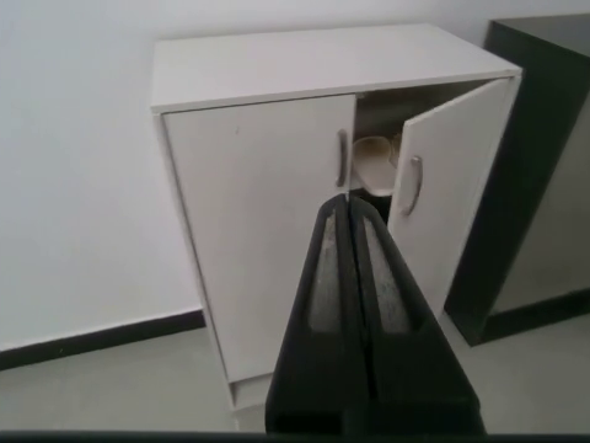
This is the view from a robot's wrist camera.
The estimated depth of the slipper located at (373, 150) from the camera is 735mm.
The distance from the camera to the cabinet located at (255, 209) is 582mm.
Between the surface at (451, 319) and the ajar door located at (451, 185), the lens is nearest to the ajar door located at (451, 185).
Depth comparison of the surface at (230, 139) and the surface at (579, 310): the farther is the surface at (579, 310).
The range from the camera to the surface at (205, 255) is 609mm.
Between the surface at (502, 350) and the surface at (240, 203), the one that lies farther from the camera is the surface at (502, 350).
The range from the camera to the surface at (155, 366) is 1045mm.
